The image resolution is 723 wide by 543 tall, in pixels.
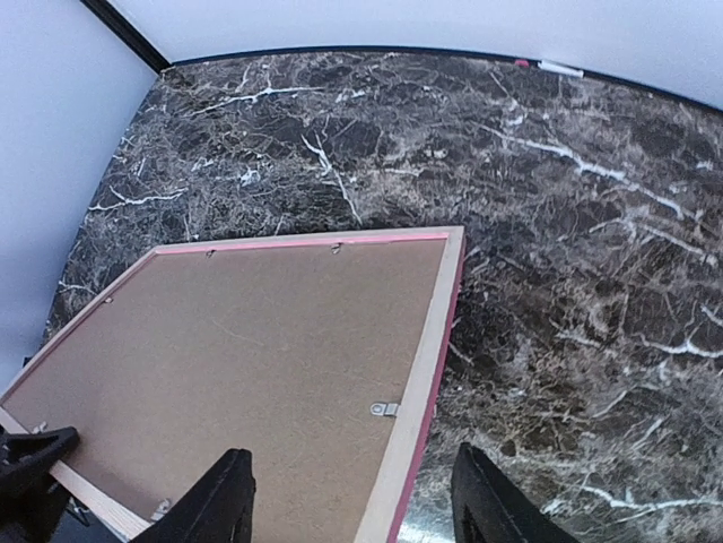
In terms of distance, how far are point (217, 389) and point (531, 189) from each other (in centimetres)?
36.5

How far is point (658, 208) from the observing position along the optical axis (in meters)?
0.333

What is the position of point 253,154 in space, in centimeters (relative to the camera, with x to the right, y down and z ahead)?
(-14.1, -17.0, 52.9)

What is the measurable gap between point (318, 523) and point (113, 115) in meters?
0.868

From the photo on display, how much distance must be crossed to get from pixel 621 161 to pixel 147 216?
682 mm

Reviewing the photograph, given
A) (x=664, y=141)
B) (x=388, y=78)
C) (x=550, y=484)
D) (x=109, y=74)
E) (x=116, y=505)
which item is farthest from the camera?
(x=109, y=74)

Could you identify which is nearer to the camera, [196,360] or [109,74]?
[196,360]

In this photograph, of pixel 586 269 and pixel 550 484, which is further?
pixel 586 269

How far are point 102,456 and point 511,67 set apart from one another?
0.602 m

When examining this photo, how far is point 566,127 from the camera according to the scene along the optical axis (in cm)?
39.3

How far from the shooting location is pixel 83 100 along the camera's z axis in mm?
612

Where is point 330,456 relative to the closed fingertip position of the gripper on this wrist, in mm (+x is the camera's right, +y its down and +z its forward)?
(-11, 40, 85)

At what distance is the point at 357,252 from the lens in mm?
339

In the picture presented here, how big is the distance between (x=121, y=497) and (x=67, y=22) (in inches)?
32.69

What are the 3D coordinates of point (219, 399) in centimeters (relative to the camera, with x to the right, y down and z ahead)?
(-8.5, 8.2, 23.2)

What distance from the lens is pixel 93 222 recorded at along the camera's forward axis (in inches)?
24.74

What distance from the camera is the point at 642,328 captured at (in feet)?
1.018

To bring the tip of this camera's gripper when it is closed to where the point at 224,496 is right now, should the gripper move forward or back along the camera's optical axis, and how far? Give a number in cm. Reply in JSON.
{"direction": "back", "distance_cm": 2.2}

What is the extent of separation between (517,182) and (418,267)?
194 mm

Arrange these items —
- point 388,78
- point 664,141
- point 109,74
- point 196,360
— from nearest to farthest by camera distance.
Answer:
point 196,360, point 664,141, point 388,78, point 109,74

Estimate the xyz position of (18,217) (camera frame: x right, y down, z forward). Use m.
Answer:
(-0.641, -0.105, 0.550)

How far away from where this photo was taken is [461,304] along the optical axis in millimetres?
381

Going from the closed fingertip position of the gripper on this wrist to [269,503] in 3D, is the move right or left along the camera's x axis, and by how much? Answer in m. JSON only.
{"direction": "left", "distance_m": 0.040}

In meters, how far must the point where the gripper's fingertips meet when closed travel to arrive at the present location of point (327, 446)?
0.098

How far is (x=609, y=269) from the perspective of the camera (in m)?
0.338

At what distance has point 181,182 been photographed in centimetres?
56.6

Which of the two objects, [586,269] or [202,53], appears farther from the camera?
[202,53]
